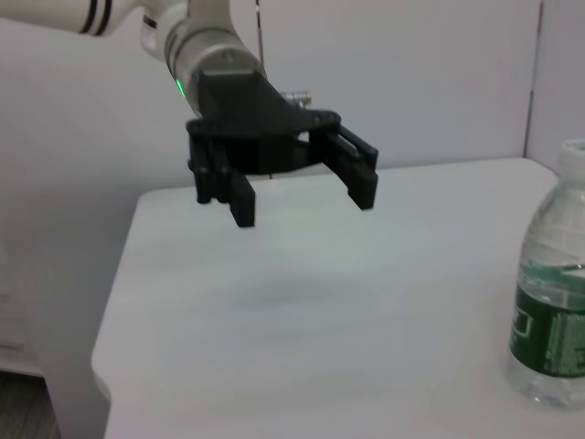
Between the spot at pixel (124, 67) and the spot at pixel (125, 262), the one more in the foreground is the spot at pixel (125, 262).
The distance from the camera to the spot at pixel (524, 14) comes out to 794 millimetres.
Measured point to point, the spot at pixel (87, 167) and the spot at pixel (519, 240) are 597 millimetres apart.
